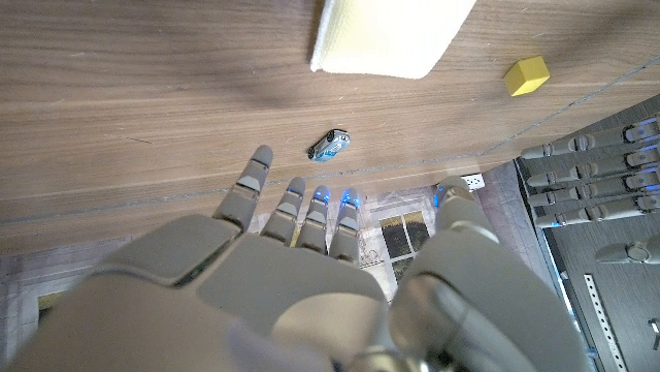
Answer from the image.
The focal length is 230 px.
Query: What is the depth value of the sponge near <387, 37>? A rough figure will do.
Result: 16 cm
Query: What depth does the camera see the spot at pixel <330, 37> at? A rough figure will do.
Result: 15 cm
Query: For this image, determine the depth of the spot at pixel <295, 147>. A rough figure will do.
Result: 33 cm
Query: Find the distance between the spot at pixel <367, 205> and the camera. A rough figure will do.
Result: 77 cm
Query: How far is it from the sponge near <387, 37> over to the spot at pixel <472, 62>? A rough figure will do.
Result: 14 cm
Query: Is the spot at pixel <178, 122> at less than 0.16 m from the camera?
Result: No
